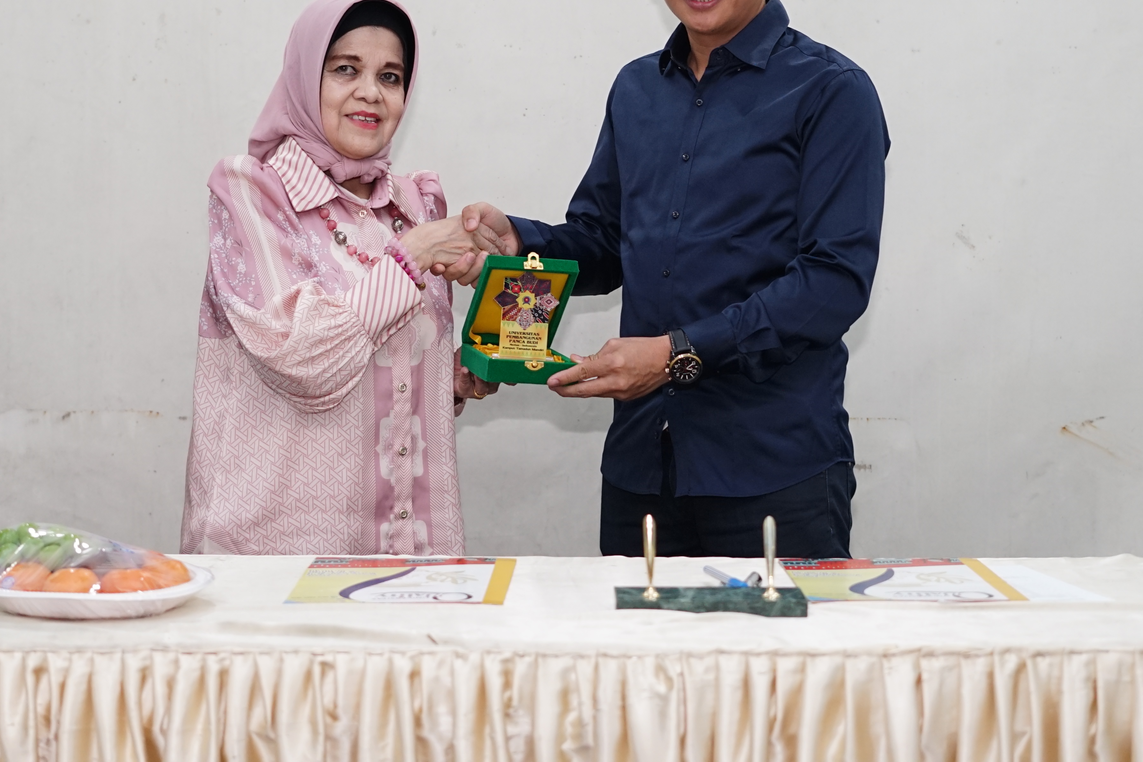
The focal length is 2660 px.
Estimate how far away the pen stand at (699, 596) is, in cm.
293.5
